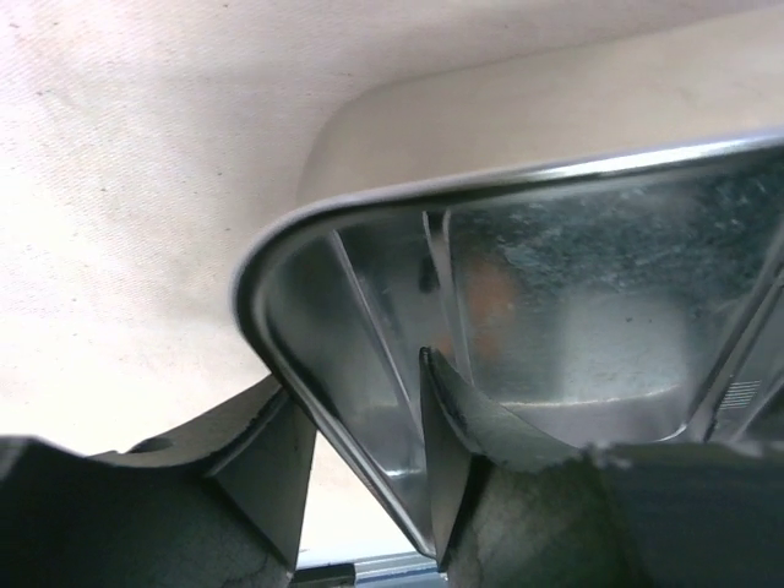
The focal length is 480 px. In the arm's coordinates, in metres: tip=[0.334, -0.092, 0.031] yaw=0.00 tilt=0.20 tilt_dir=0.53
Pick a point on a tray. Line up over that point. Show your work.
Tray: pixel (588, 281)
Where the gripper would land: (373, 354)
Offset right in the picture ≈ 0.064 m
Offset up in the picture ≈ 0.022 m
Picture right, in the arm's axes = (cos(yaw), sin(yaw)) = (cos(0.00), sin(0.00)) = (1.000, 0.000)
Picture up, in the arm's axes = (-sin(yaw), cos(yaw)) = (0.000, 1.000)
Move = offset right × picture right + offset up × picture up = 0.064 × (1.000, 0.000) + 0.022 × (0.000, 1.000) = (0.064, 0.022) m
New position = tip + move = (0.334, -0.092) + (0.064, 0.022) = (0.398, -0.070) m
Length of the move = √(0.064² + 0.022²) = 0.068 m
Lined up before moving (within 0.02 m)? 0.068 ≥ 0.02, so no
